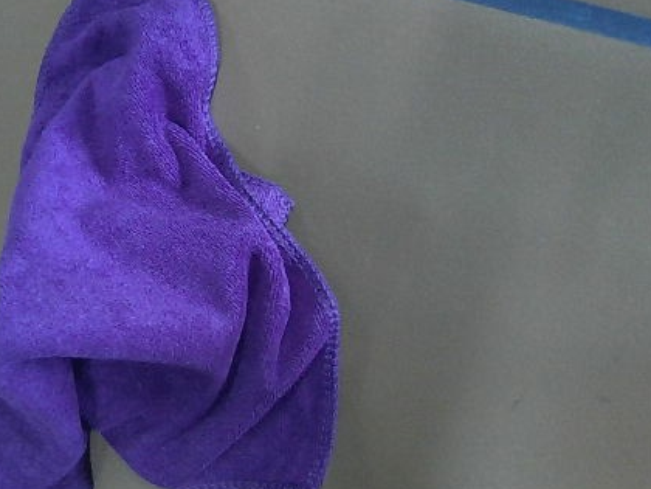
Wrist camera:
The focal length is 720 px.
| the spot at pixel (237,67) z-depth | 30.6cm |
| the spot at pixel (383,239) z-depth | 29.6cm |
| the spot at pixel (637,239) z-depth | 28.1cm |
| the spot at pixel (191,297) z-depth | 26.5cm |
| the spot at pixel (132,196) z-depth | 28.2cm |
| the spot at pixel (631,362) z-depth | 28.1cm |
